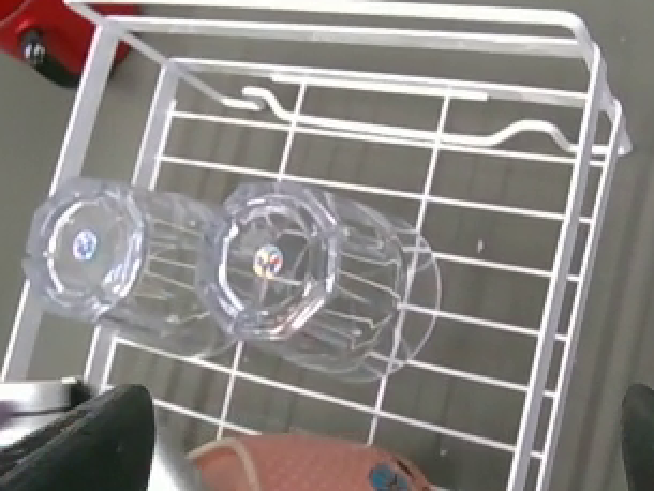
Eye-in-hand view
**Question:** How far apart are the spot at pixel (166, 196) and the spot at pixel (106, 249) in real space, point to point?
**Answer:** 3.6 centimeters.

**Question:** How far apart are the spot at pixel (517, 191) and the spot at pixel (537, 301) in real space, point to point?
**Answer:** 5.9 centimeters.

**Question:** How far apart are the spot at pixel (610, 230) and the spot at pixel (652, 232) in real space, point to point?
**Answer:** 2.1 centimeters.

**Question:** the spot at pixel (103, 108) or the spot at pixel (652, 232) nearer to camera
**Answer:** The spot at pixel (652, 232).

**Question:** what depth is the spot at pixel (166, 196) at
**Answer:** 39.1 centimeters.

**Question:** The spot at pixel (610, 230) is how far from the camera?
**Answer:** 40.1 centimeters.

